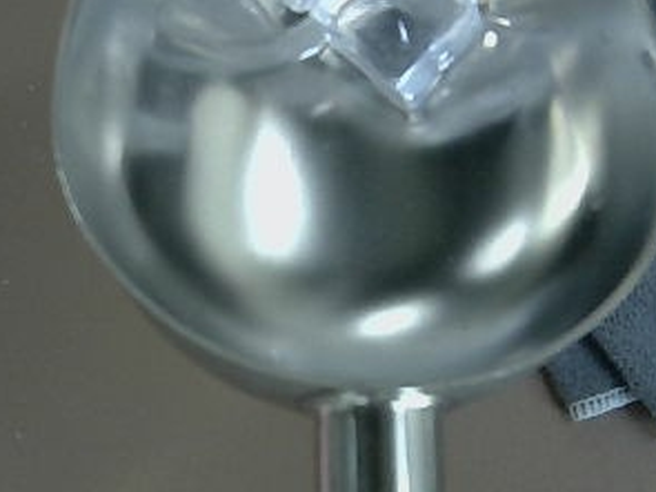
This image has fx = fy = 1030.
Tell me the distance between pixel (390, 323) and pixel (194, 32). (in millimeters) Number only.

41

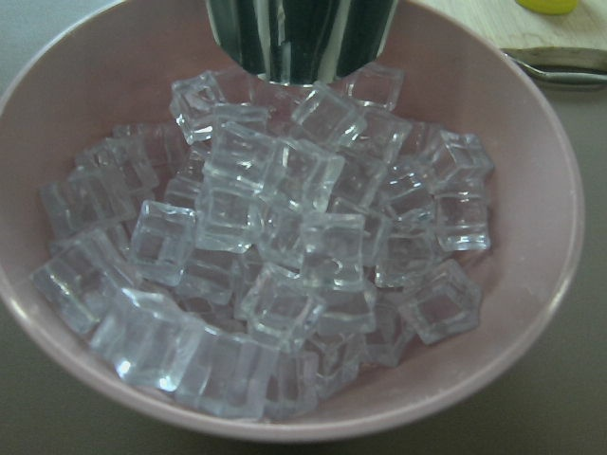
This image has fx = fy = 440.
Tell me the distance between pixel (141, 75) and pixel (558, 142). (in millimeters) Number only.

175

